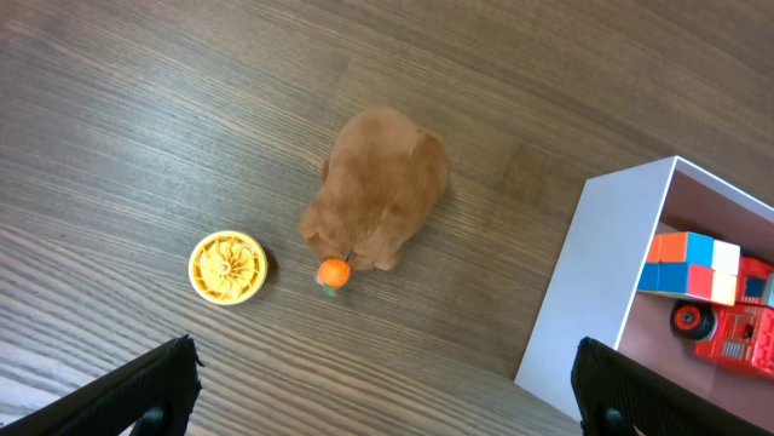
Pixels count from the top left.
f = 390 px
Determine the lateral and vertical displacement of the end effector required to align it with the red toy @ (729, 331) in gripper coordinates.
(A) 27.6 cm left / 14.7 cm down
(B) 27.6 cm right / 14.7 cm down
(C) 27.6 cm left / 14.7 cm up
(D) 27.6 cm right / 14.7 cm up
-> B
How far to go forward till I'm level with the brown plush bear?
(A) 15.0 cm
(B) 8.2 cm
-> A
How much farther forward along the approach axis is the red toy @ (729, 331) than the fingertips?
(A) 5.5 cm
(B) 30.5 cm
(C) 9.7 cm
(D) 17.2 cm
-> D
